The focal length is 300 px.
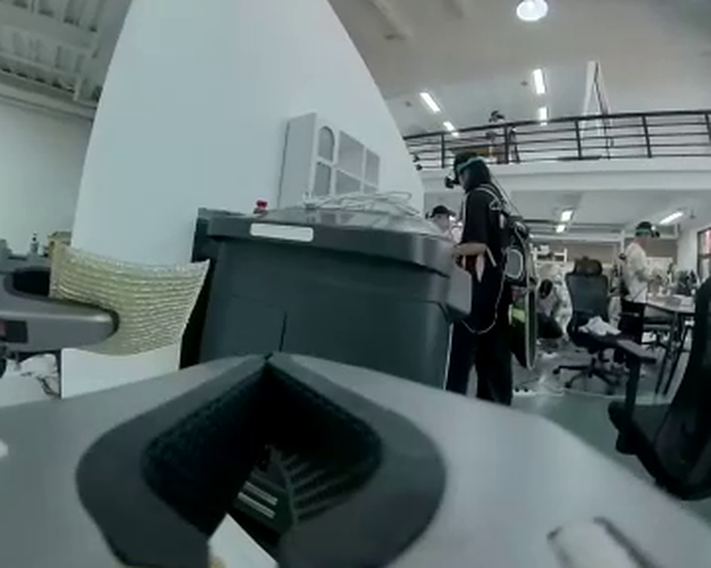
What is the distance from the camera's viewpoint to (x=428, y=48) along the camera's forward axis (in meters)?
4.501

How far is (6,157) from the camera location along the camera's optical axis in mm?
1512

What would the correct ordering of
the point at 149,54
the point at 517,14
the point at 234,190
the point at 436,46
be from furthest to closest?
1. the point at 436,46
2. the point at 517,14
3. the point at 234,190
4. the point at 149,54

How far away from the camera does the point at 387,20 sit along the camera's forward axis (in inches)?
165.94

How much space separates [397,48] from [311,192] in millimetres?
5015

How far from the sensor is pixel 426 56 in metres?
4.562

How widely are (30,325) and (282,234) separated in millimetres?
360

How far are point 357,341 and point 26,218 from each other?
3645 millimetres

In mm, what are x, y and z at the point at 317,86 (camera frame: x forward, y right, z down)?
(1882, -215, -1447)

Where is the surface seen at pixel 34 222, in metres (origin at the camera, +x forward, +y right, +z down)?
(1.937, -3.294, -0.441)

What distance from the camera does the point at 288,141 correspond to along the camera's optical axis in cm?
174.7

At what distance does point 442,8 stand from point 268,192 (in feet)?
17.420

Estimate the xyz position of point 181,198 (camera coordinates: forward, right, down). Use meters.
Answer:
(0.523, -0.354, -0.165)

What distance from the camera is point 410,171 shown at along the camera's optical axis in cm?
339.8

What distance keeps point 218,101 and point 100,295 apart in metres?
0.585

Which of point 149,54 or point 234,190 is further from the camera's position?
point 234,190

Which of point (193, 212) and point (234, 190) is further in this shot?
point (234, 190)

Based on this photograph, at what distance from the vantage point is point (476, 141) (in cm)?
494.2

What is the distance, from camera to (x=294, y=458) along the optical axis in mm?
100

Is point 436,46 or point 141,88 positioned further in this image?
point 436,46

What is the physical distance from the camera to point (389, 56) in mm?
4810

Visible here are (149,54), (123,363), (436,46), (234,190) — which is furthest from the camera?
(436,46)

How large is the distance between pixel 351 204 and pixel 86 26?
2.625m
